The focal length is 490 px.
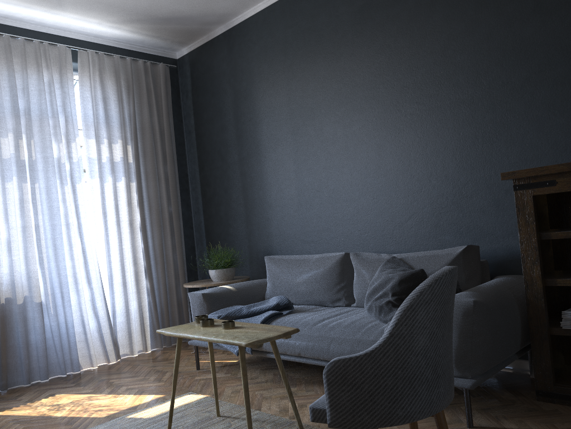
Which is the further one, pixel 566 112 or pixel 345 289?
pixel 345 289

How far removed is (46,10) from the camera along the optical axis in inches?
161

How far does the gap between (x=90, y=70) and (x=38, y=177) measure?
110 cm

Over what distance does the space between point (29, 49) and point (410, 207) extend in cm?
334

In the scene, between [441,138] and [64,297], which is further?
[64,297]

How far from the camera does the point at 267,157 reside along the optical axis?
442cm

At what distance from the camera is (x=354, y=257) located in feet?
11.2

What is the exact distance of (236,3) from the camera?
4301 mm

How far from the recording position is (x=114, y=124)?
178 inches

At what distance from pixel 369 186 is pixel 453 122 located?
76 cm

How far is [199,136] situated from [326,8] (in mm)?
1924

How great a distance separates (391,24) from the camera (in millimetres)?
3454

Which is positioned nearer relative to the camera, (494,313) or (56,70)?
(494,313)

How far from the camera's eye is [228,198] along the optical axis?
15.9ft

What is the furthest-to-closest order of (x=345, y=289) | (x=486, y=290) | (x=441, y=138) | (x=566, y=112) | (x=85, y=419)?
1. (x=345, y=289)
2. (x=441, y=138)
3. (x=85, y=419)
4. (x=566, y=112)
5. (x=486, y=290)

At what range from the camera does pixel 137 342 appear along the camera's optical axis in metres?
4.55

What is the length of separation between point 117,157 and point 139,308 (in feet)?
4.61

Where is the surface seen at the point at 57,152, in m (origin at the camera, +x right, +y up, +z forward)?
(-1.92, 0.59, 4.16)

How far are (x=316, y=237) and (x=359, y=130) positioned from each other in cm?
94

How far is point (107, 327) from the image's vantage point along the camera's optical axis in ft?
14.1

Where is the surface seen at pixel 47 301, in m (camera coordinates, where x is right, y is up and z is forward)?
(-1.92, -0.63, 3.98)

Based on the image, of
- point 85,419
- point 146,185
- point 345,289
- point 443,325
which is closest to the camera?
point 443,325

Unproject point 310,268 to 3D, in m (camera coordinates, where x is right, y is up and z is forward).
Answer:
(0.19, -0.34, 3.64)
